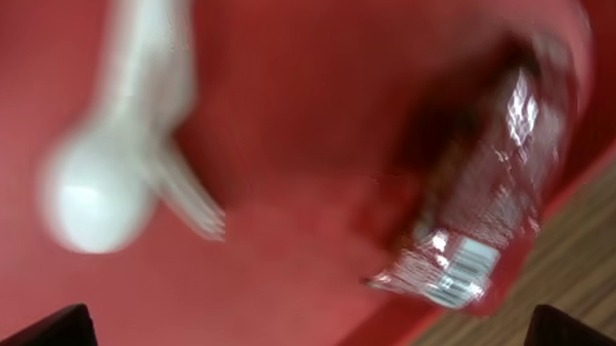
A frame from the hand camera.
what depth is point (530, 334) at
9.5 cm.

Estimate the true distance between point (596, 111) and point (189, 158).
17.3 cm.

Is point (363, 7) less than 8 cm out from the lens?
No.

